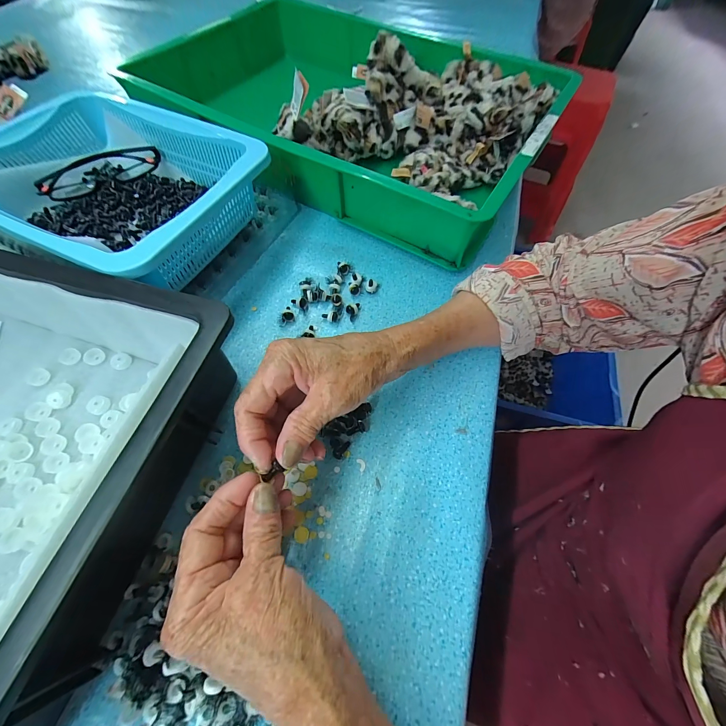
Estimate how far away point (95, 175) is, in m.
0.349
